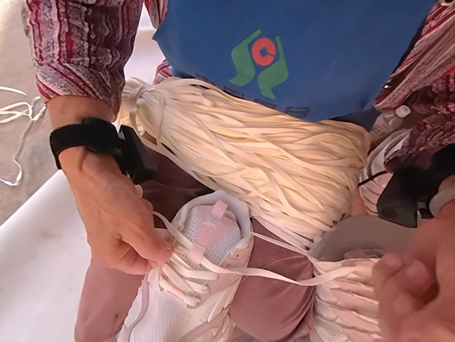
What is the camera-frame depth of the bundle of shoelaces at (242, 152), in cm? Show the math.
Edges: (116, 121), (354, 191)
Actual size across the line of sight: about 37.0 cm
Apparent size = sqrt((354 - 116)^2 + (191 - 121)^2) = 248 px
Focal length: about 200 px
Distance = focal length * actual size / apparent size = 200 * 37.0 / 248 = 29.8 cm
